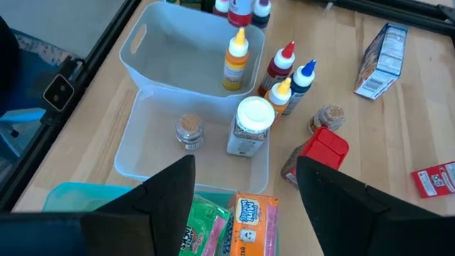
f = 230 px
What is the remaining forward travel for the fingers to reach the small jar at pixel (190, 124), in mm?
Approx. 192 millimetres.

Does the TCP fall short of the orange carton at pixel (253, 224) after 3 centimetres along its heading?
Yes.

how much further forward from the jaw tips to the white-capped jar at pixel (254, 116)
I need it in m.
Around 0.160 metres to go.

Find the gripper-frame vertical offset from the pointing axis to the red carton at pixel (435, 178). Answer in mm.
In the gripper frame, the vertical correction needed to align with the red carton at pixel (435, 178) is 136 millimetres down.

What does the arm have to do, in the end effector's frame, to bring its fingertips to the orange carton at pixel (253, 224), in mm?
The TCP reaches the orange carton at pixel (253, 224) after a tool-frame translation of 12 millimetres to the right, 90 millimetres down and 57 millimetres forward.

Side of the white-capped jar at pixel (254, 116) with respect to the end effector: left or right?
Right, I think.

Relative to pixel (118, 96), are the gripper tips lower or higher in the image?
In the image, the gripper tips appear lower than pixel (118, 96).

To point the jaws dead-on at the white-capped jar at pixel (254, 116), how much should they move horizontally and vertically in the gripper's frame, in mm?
The gripper should go 22 millimetres to the right and 27 millimetres down.

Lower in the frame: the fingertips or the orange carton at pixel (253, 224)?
In the frame, the orange carton at pixel (253, 224) appears lower than the fingertips.

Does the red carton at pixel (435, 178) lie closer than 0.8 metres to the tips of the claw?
Yes.

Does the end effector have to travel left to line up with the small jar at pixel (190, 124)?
Yes.

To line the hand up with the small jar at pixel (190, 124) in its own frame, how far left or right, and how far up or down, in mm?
In the gripper frame, pointing the fingers straight at the small jar at pixel (190, 124) calls for a shift of 59 millimetres to the left and 49 millimetres down.

